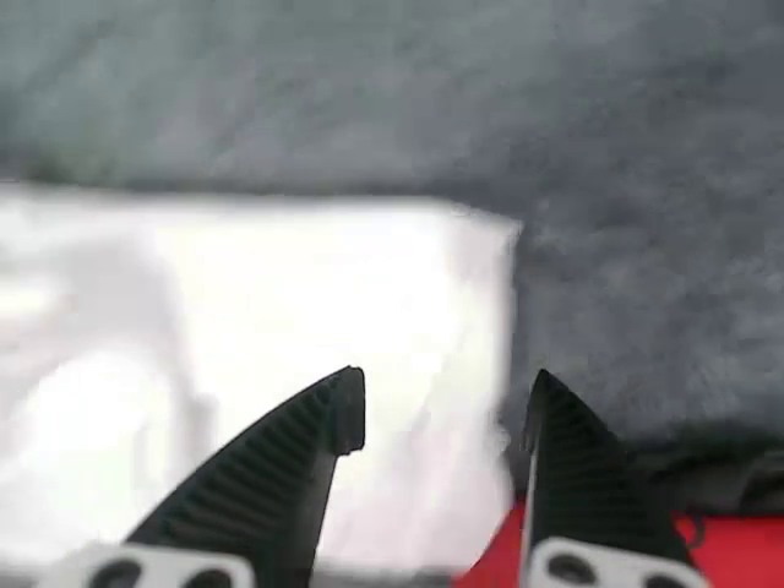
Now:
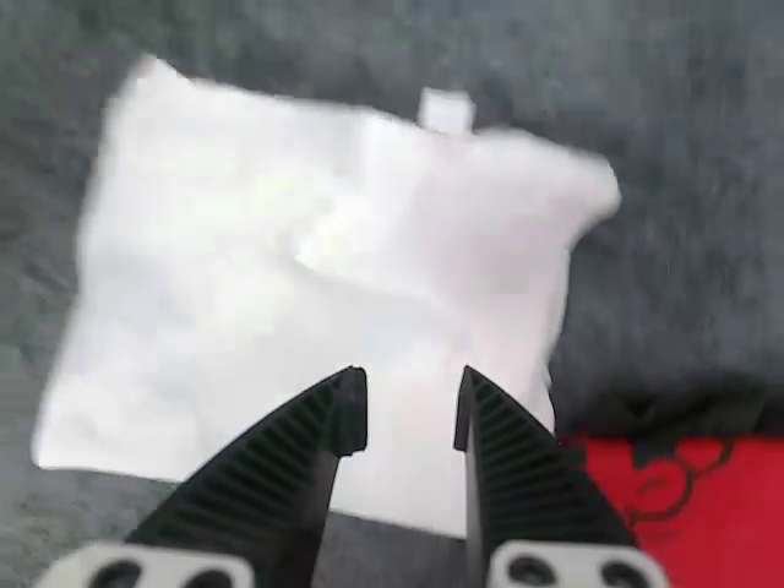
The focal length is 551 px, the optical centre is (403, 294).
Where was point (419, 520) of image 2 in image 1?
[379, 569]
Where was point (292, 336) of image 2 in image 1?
[215, 410]
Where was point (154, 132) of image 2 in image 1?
[24, 219]
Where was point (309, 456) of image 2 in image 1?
on the gripper
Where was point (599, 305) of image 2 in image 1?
[554, 359]
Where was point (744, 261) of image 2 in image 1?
[733, 299]
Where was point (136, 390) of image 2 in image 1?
[71, 467]
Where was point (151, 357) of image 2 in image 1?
[77, 437]
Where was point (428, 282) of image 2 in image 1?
[353, 347]
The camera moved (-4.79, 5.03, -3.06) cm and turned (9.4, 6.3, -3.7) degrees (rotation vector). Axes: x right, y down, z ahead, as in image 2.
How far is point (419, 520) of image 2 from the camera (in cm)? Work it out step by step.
Match in image 1: (379, 569)
Lens distortion: small
Without the rotation = (379, 569) rotated by (-9.4, -6.3, 3.7) degrees = (289, 694)
Disparity in y = 694 - 520 = 174 px
Pixels from centre = 694 - 294 = 400 px
Depth = (focal length * move down - pixels from centre * move ahead) / disparity = (551 * 5.03 - 400 * (-3.06)) / 174 = (2771.53 - (-1224)) / 174 = 3995.53 / 174 = 23.0 cm
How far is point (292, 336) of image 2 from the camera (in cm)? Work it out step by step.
Match in image 1: (215, 410)
Lens distortion: small
Without the rotation = (215, 410) rotated by (-9.4, -6.3, 3.7) degrees = (122, 501)
Disparity in x = 122 - 292 = -170 px
Pixels from centre = 122 - 403 = -281 px
Depth = (focal length * move right - pixels from centre * move ahead) / disparity = (551 * (-4.79) - (-281) * (-3.06)) / (-170) = (-2639.29 - 859.86) / (-170) = -3499.15 / (-170) = 20.6 cm
